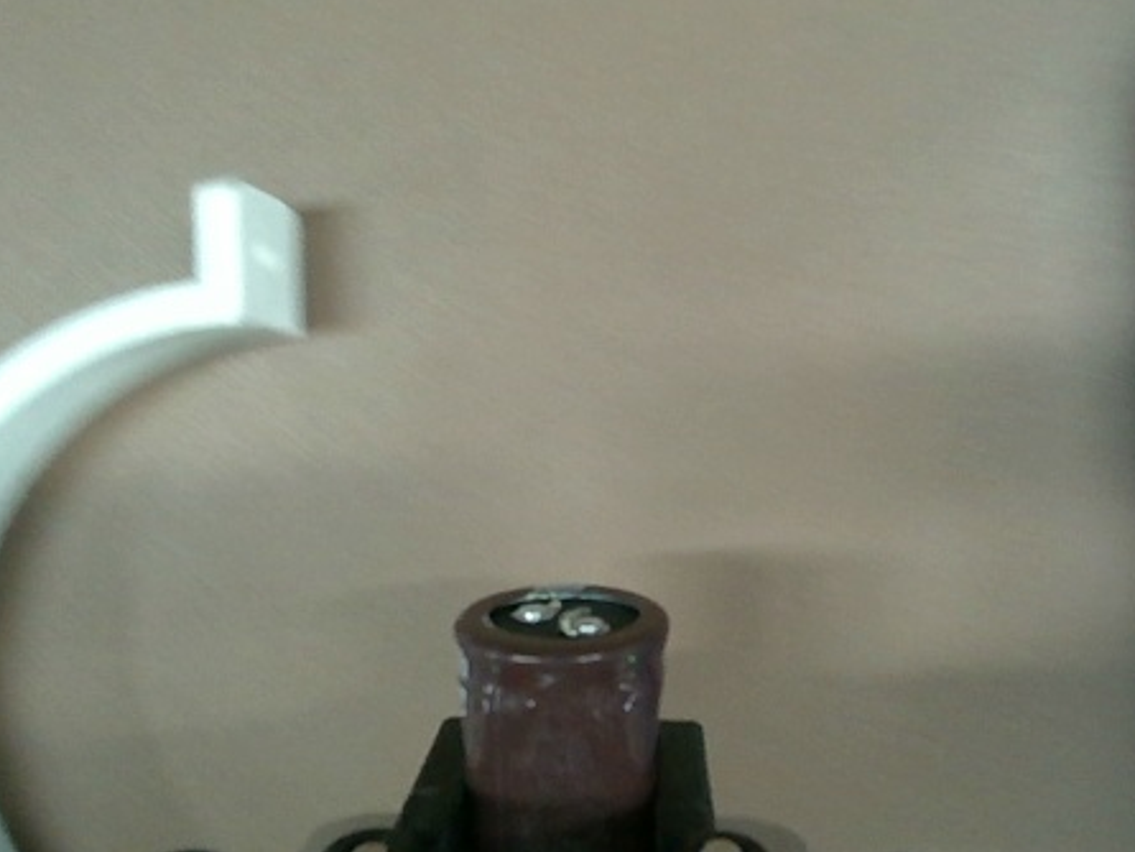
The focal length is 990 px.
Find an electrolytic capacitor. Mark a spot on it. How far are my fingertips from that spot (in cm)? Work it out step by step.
Where the fingertips would meet: pixel (568, 813), depth ≈ 16.4 cm
Electrolytic capacitor: pixel (562, 659), depth ≈ 12.6 cm
Forward = object depth - fingertip depth = 12.6 - 16.4 = -3.8 cm
Right of the fingertips ≈ 0.2 cm
Down from the fingertips ≈ -3.4 cm
Distance = √(forward² + right² + down²) = √((-3.8)² + 0.2² + (-3.4)²) = 5.1 cm
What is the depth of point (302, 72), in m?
0.20
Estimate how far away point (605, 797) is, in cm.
12.9
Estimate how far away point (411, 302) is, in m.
0.20
